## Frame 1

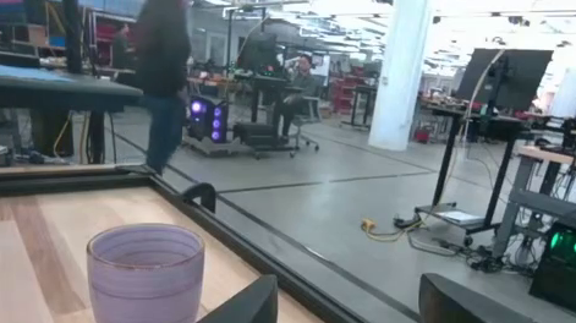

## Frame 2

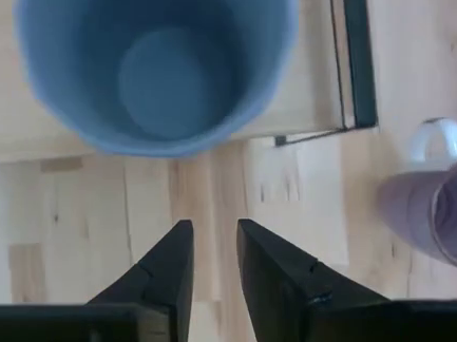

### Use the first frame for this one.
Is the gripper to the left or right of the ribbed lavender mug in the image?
Right

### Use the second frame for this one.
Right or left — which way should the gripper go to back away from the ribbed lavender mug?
Left

